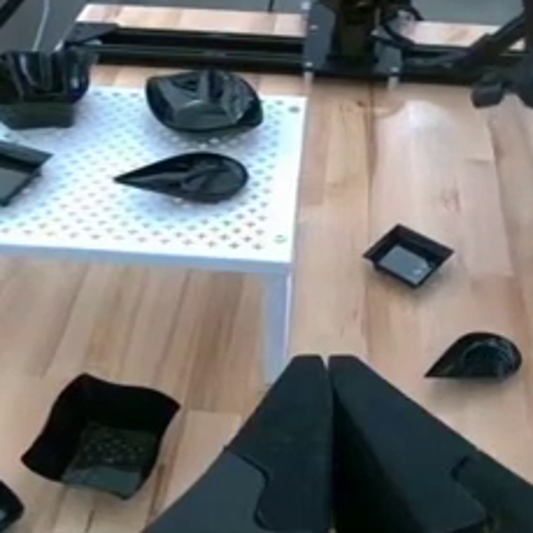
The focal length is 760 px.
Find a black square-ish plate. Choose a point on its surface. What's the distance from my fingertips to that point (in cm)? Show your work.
Where the fingertips would meet: pixel (332, 397), depth ≈ 11.0 cm
Black square-ish plate: pixel (94, 452), depth ≈ 52.5 cm
Ahead = object depth - fingertip depth = 52.5 - 11.0 = 41.5 cm
Right of the fingertips ≈ -12.7 cm
Down from the fingertips ≈ 11.1 cm
Straight-line distance = √(ahead² + right² + down²) = √(41.5² + (-12.7)² + 11.1²) = 44.8 cm
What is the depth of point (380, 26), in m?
0.970
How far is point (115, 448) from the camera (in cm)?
52.8
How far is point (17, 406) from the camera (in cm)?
57.9
